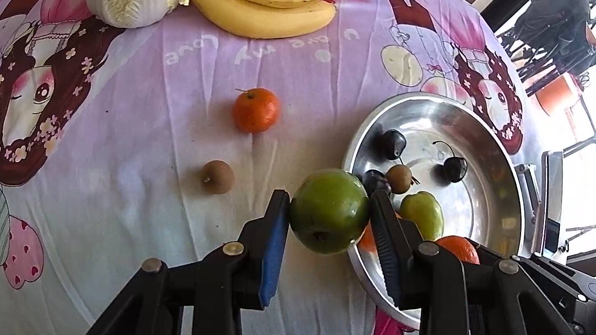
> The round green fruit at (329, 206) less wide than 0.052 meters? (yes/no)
Yes
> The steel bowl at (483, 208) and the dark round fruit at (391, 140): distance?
About 0.149 meters apart.
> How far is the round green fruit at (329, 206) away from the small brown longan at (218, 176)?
That's roughly 0.105 meters.
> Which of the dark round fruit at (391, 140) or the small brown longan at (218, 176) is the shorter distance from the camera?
The small brown longan, I think.
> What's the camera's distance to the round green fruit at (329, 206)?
The depth is 0.106 meters.
